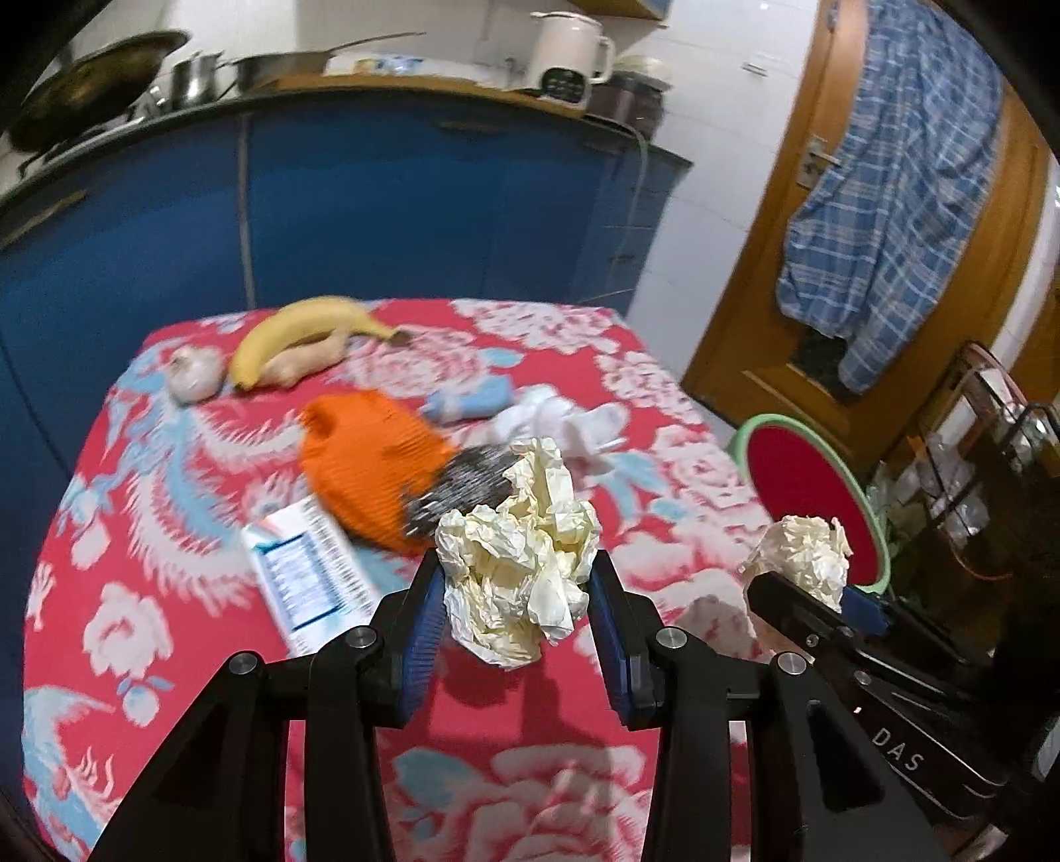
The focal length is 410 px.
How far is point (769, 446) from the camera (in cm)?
44.4
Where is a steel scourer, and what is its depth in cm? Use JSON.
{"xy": [458, 491], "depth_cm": 20.5}
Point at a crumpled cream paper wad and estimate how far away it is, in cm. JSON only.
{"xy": [524, 577], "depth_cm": 10.3}
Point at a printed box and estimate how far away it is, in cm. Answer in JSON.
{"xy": [312, 577], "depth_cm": 17.0}
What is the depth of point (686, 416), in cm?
35.8
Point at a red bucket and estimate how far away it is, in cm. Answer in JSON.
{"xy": [795, 485], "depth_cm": 46.1}
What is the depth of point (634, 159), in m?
0.842
